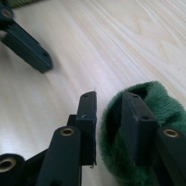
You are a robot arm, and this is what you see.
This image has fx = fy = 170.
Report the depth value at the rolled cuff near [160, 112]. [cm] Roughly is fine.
9 cm
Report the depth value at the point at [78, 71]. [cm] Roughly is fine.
15 cm
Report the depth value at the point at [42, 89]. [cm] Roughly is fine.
14 cm
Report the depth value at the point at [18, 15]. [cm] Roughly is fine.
18 cm
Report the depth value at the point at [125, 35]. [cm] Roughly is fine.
17 cm
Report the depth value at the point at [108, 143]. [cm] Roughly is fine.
10 cm
